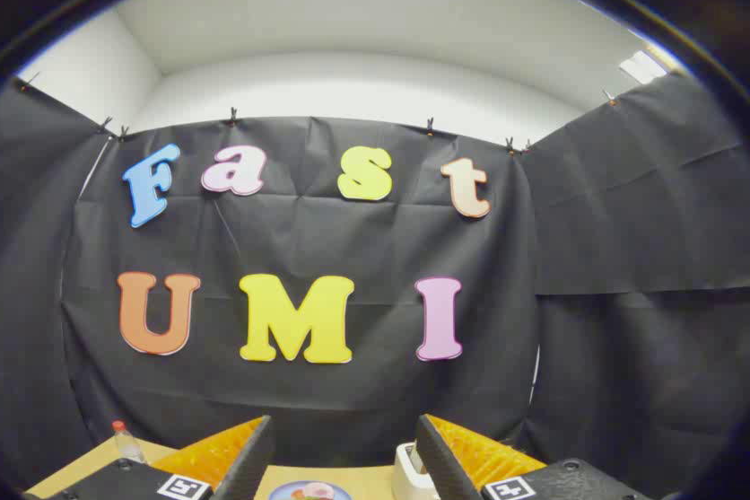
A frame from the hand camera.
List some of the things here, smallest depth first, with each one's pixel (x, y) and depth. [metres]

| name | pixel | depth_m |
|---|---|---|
| colorful foam letter | [135, 287] | 0.759 |
| colorful foam letter | [152, 174] | 0.823 |
| colorful foam letter | [322, 311] | 0.871 |
| colorful foam letter | [240, 174] | 0.877 |
| colorful foam letter | [440, 343] | 0.903 |
| black curtain | [385, 207] | 0.955 |
| colorful foam letter | [365, 177] | 0.957 |
| colorful foam letter | [462, 173] | 1.011 |

